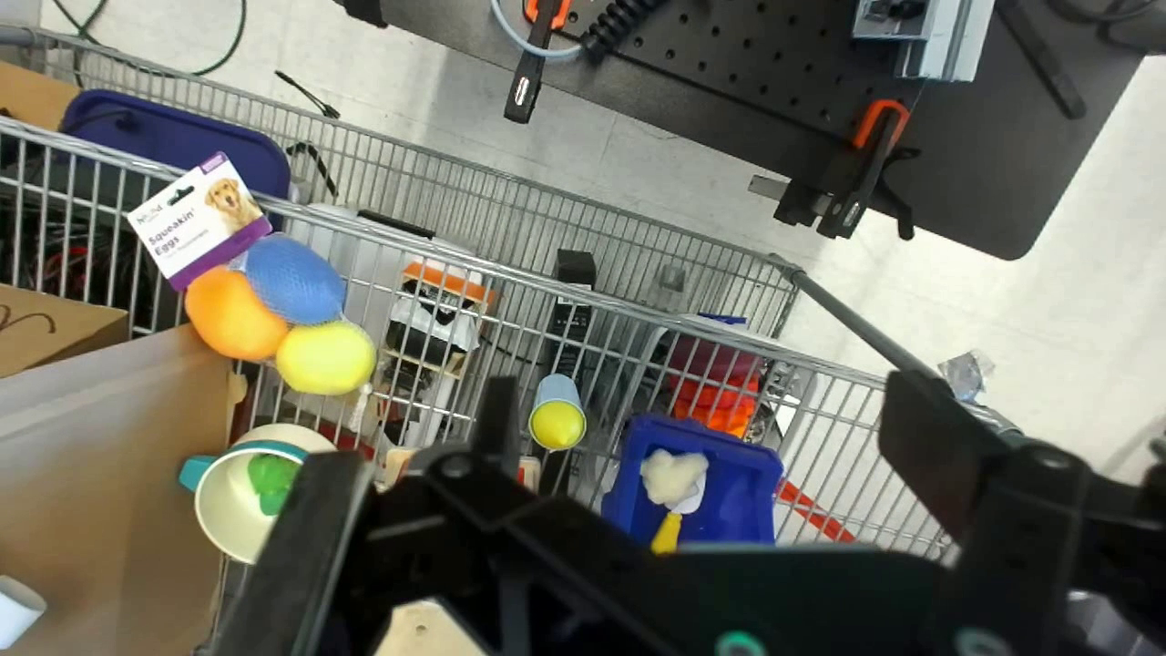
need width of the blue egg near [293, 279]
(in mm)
58 millimetres
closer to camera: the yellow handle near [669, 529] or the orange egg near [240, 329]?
Should be the orange egg.
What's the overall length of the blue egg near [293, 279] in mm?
It comes to about 88 millimetres.
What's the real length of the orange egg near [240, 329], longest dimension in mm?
Roughly 84 millimetres.
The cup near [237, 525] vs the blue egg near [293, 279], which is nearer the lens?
The blue egg, it seems.
